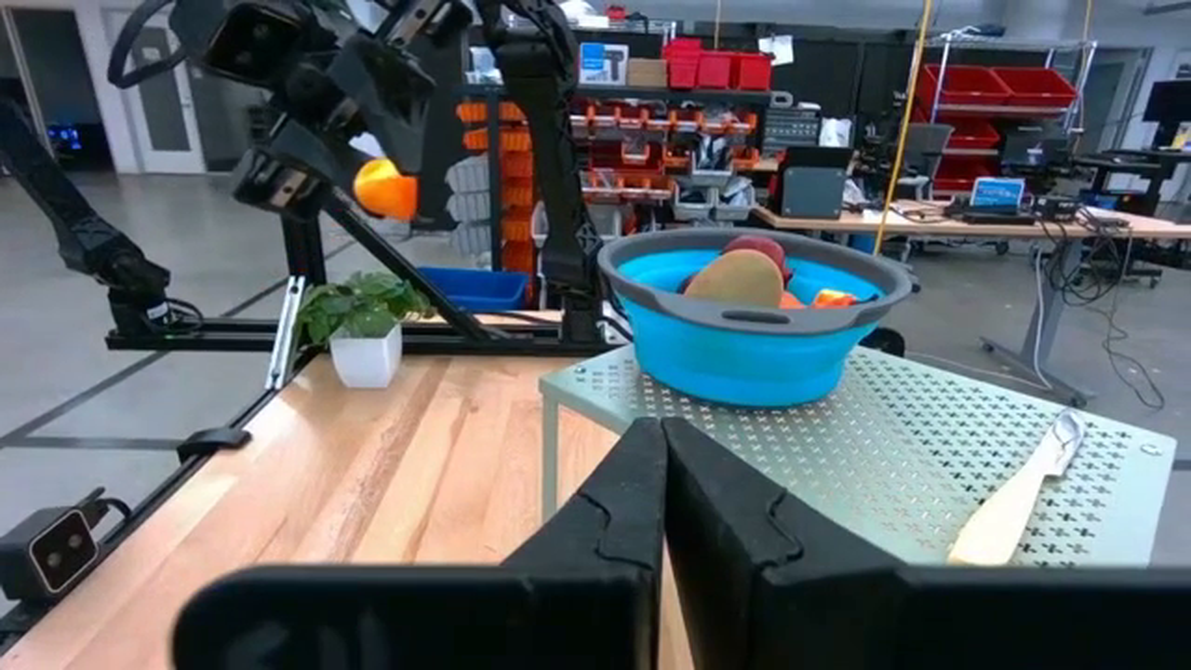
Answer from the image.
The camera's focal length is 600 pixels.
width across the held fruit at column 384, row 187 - 35 millimeters
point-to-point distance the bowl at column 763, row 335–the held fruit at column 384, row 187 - 218 millimeters
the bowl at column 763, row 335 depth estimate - 318 millimeters
